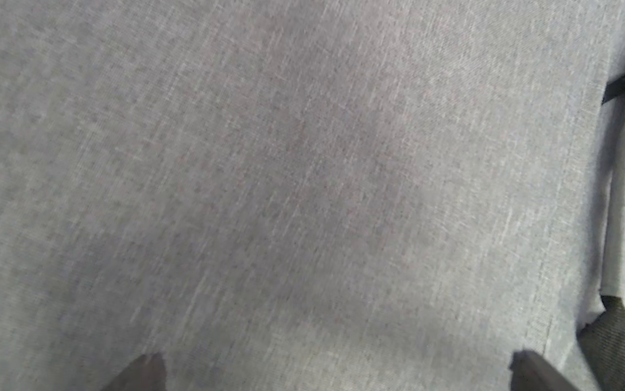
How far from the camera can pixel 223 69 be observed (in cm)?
11.3

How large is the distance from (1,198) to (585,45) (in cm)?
23.4

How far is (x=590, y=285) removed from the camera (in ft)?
0.599

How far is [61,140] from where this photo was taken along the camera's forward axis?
104mm

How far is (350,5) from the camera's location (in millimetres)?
125

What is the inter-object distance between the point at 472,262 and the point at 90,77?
13.8cm

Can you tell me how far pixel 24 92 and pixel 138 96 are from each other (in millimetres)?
27

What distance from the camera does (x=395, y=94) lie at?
129mm

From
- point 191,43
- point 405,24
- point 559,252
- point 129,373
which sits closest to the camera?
point 129,373

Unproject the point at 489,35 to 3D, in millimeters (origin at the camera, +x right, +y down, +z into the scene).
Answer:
(70, -59, 145)

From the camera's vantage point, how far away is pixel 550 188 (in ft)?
0.540

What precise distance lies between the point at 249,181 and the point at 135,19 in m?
0.054

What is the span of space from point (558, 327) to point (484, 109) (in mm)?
100

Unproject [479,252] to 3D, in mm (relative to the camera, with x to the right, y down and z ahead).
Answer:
(63, 20, 146)

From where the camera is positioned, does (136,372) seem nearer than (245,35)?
Yes

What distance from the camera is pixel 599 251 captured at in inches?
7.25

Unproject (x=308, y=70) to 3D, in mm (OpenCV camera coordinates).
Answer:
(-1, -38, 121)

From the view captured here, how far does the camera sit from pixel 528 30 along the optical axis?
156 mm

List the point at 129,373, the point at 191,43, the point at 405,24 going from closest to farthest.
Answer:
1. the point at 129,373
2. the point at 191,43
3. the point at 405,24

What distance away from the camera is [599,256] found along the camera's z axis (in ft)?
0.603

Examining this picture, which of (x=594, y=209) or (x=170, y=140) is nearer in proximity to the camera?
(x=170, y=140)

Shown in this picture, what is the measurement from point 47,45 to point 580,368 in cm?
23.4

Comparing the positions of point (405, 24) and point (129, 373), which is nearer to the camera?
point (129, 373)
